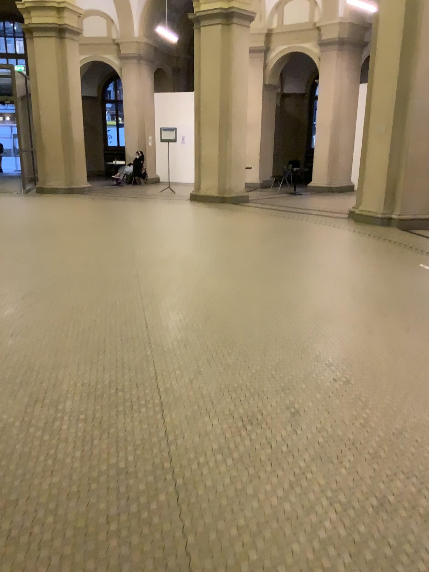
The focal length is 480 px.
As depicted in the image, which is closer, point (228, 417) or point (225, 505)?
point (225, 505)

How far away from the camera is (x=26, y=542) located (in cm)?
169

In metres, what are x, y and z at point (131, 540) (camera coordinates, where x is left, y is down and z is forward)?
(0.29, 0.93, 1.70)

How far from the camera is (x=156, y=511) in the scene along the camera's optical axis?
1.83 metres

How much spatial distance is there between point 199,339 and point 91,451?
4.53 feet

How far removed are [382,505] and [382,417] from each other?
67 centimetres

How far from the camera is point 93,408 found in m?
2.54

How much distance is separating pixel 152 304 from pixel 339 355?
1.71 metres

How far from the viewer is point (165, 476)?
203 centimetres

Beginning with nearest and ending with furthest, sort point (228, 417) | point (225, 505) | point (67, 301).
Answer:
point (225, 505)
point (228, 417)
point (67, 301)

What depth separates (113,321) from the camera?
3.76 metres

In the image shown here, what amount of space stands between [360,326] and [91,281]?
8.51 feet

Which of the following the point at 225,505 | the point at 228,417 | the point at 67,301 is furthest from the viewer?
the point at 67,301

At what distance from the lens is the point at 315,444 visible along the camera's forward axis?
226 cm

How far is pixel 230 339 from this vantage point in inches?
136

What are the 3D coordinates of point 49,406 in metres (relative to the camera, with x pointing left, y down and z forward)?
(0.88, 0.68, 2.55)

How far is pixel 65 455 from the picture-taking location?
2.15m

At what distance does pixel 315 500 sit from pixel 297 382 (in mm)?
1002

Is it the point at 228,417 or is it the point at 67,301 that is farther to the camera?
the point at 67,301

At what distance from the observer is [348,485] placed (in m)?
1.99

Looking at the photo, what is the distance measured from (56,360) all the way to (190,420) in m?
1.14

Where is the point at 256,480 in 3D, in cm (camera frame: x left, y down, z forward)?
(-18, 84, 200)
